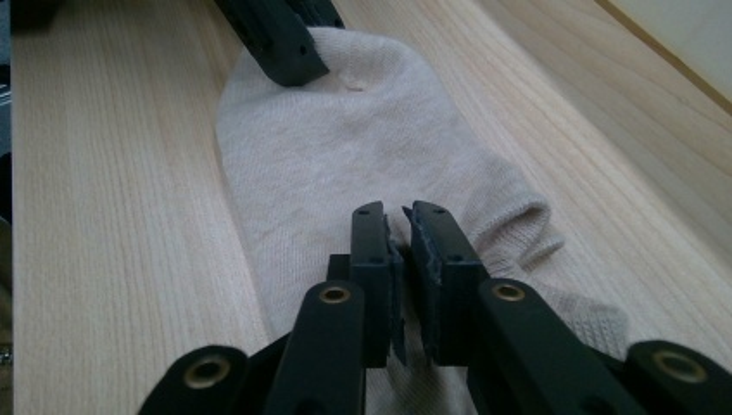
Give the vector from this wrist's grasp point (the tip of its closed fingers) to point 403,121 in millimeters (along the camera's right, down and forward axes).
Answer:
(3, -33, 2)

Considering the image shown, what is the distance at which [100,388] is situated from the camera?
0.348 ft

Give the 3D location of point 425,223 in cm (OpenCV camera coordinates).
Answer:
(1.3, 0.4, 8.2)

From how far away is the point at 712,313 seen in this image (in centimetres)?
10.2

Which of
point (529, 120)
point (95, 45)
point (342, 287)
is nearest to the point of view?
point (342, 287)

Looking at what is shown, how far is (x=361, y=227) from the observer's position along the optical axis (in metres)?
0.08

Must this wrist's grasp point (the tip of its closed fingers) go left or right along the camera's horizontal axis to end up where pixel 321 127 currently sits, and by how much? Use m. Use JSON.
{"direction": "left", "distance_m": 0.022}

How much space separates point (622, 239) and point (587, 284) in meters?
0.02

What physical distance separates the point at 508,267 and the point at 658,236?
0.06 m

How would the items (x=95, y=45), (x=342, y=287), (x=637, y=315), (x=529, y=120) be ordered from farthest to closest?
(x=95, y=45) → (x=529, y=120) → (x=637, y=315) → (x=342, y=287)

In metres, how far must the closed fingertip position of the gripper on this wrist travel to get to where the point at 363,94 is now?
0.05

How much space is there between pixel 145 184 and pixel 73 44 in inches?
3.75

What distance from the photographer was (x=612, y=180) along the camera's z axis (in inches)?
4.79

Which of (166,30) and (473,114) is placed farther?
(166,30)

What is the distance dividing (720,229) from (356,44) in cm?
12.5

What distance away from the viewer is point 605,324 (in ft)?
0.29

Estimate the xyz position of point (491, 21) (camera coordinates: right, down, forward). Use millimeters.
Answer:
(53, -78, 158)

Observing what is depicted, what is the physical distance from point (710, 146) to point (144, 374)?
0.19 metres

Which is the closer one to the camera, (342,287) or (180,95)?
(342,287)

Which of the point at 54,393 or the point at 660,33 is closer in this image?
the point at 54,393

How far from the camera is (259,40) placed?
0.407 feet

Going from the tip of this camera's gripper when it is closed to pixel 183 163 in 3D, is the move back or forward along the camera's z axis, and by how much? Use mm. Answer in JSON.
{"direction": "forward", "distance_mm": 26}

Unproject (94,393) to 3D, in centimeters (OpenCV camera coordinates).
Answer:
(-7.7, 5.3, 10.5)

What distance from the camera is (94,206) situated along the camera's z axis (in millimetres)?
133

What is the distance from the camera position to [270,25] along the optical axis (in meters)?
0.12

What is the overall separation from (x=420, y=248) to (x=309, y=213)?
0.124ft

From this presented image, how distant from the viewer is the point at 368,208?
0.09 m
